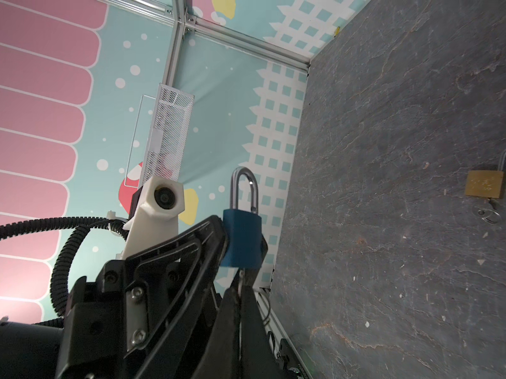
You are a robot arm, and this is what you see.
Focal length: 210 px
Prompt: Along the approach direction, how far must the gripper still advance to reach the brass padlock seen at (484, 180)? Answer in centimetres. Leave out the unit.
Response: 11.9

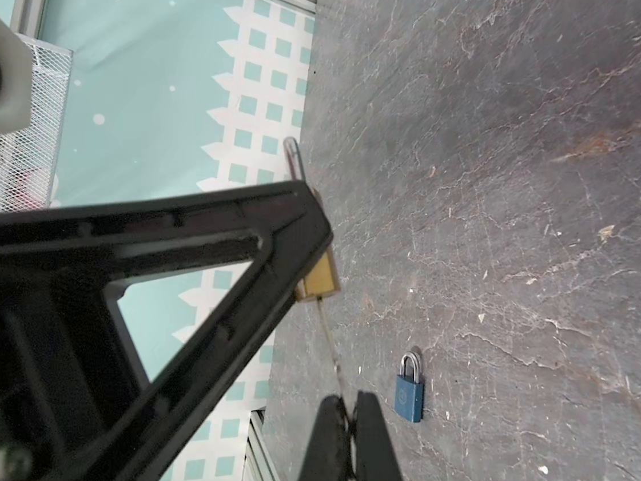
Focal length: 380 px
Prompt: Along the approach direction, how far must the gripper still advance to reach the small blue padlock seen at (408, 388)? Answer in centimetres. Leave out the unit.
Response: 13.2

